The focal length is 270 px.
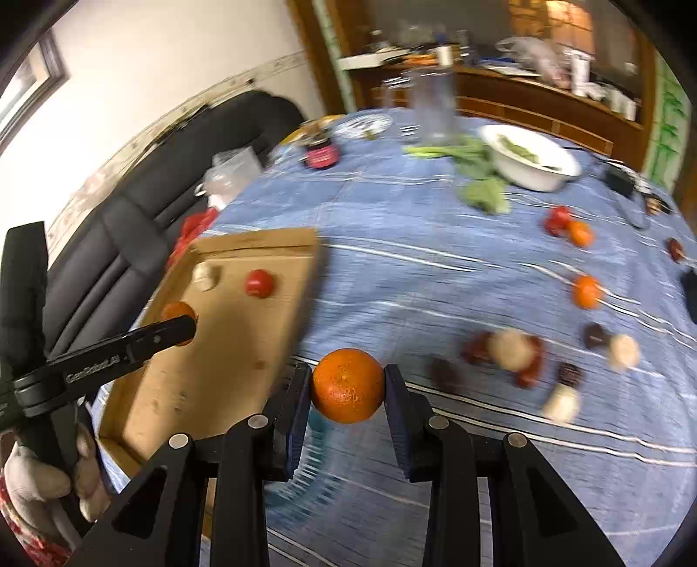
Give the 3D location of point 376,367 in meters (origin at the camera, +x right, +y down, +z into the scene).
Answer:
(0.014, 0.028, 0.111)

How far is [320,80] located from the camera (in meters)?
1.05

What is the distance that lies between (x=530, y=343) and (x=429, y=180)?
0.26m

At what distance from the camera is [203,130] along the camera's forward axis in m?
0.87

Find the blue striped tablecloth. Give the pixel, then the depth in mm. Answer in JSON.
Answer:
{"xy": [435, 270], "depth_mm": 250}

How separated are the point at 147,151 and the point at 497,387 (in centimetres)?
142.6

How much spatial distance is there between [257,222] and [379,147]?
263mm

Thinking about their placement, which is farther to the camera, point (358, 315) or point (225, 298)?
point (225, 298)

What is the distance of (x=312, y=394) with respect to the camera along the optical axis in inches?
4.47

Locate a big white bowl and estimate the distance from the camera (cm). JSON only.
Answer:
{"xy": [518, 167], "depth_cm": 25.8}

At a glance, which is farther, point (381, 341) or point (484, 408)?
point (381, 341)

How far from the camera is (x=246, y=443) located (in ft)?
0.22

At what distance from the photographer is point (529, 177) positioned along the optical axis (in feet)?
0.85

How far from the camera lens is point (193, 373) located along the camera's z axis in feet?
0.80

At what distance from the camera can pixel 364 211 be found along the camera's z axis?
12.53 inches

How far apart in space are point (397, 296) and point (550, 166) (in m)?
0.32

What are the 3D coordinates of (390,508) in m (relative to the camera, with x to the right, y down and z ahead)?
(0.033, 0.147, 0.146)

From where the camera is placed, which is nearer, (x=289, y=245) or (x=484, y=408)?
(x=484, y=408)

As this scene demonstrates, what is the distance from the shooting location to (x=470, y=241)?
25.9cm
